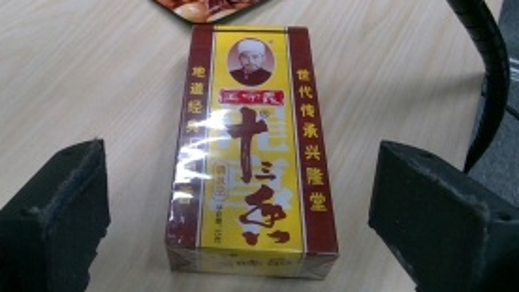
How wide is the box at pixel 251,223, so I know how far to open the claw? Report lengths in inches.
Close to 2.2in.
